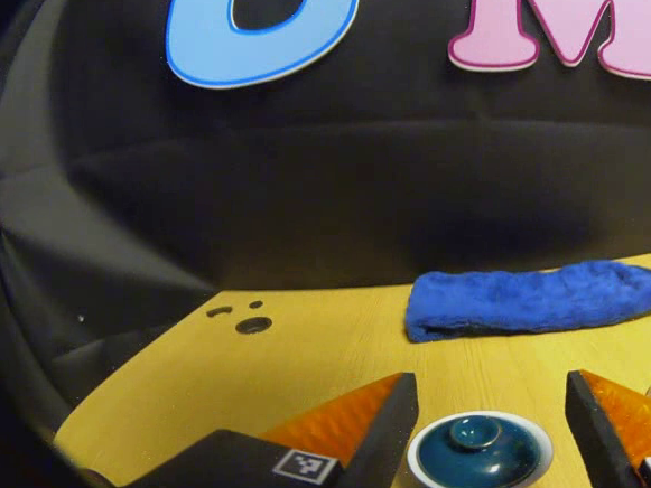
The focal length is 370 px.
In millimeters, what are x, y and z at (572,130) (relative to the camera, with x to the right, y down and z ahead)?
(298, -166, 356)

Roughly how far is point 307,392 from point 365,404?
23.0 cm

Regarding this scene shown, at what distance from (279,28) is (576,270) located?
0.54 metres

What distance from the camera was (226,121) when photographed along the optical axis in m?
0.45

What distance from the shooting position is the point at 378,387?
13.3 cm

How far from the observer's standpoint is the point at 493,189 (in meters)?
0.42

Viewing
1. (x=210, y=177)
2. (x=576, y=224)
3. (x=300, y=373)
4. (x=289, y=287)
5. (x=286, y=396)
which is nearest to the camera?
(x=286, y=396)

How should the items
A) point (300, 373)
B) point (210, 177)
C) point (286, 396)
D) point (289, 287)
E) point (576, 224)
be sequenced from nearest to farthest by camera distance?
point (286, 396), point (300, 373), point (576, 224), point (210, 177), point (289, 287)

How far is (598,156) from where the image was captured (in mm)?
361

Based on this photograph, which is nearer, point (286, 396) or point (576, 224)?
point (286, 396)

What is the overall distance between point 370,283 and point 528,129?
33.9 cm

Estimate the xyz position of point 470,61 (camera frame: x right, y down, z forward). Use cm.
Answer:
(14.8, -24.3, 34.8)

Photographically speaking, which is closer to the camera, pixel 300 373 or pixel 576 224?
pixel 300 373

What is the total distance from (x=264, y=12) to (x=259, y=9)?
1.2 centimetres

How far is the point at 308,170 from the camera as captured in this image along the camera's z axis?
0.47m

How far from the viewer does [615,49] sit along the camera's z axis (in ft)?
0.93

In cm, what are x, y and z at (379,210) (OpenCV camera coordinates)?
(7.1, -4.9, 47.6)

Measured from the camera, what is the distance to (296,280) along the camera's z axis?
1.904ft

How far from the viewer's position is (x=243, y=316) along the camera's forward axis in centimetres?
53.2

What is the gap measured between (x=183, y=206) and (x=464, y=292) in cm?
43.7

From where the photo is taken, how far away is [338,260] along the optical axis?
53.9 centimetres

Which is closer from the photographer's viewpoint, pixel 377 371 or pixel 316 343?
pixel 377 371

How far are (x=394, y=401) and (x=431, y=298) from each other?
1.082 feet
